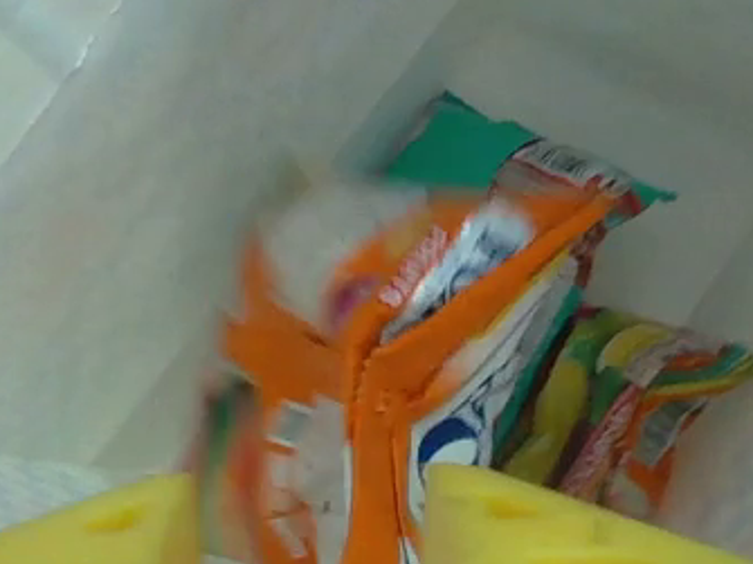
<question>After rotating the photo 90 degrees clockwise, is the green packet at [637, 392] lower or higher than the teal packet at [479, 144]? Answer in JSON.</question>
<answer>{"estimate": "lower"}</answer>
<question>To swap the places of the green packet at [637, 392] and the teal packet at [479, 144], which way in the image must the green packet at [637, 392] move, right or left? Answer in JSON.</question>
<answer>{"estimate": "left"}</answer>
